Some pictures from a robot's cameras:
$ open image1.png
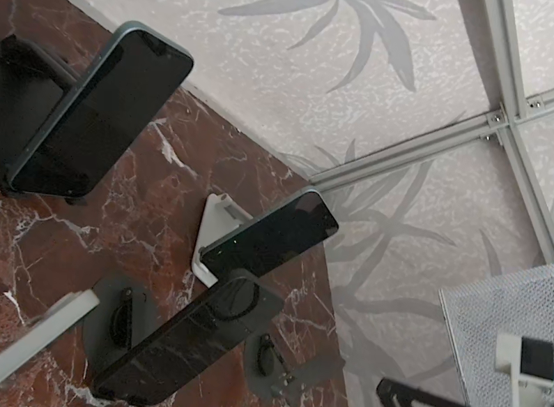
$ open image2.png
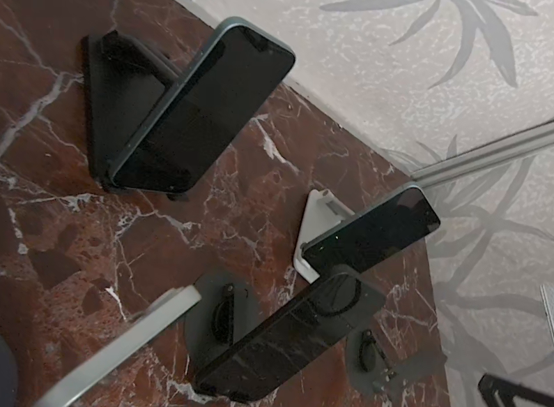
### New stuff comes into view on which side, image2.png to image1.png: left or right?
right

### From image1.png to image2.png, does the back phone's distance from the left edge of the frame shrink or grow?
grow

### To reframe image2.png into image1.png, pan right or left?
right

